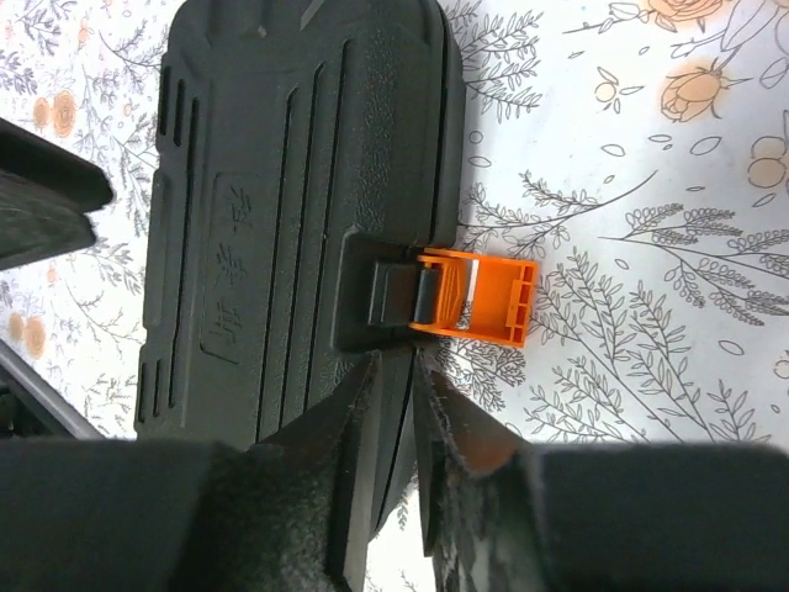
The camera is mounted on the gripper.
I'm aiming for the orange latch near column 506, row 280: left or right from here?
A. left
B. right
Answer: B
teleop check: sideways distance from claw to the tool case near column 311, row 136?
A. right 32 millimeters
B. left 32 millimeters
Answer: B
Looking down the gripper's axis, how far ahead of the tips is the tool case near column 311, row 136?
A. 42 millimeters
B. 80 millimeters
Answer: B
